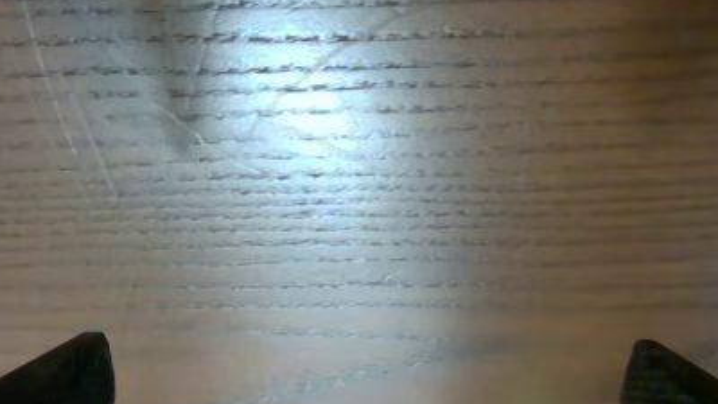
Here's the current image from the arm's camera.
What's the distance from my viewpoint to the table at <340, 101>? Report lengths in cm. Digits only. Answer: 10.7
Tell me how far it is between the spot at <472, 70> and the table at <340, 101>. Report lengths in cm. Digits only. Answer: 2.5
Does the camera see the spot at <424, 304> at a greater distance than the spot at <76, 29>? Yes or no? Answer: yes
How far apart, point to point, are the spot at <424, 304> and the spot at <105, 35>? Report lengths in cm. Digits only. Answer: 9.8
